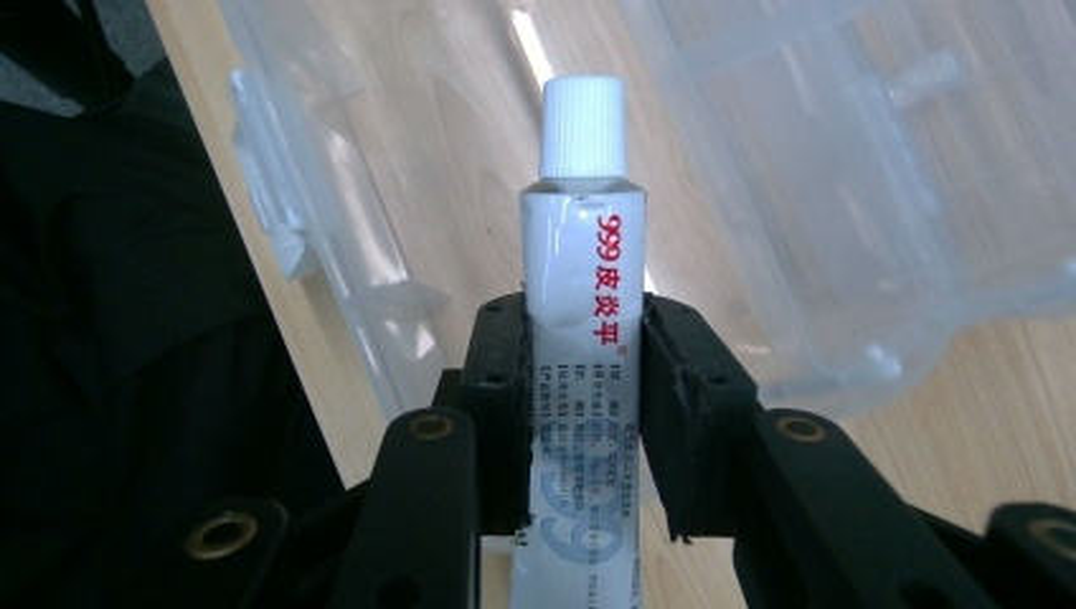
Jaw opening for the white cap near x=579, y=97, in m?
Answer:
0.014 m
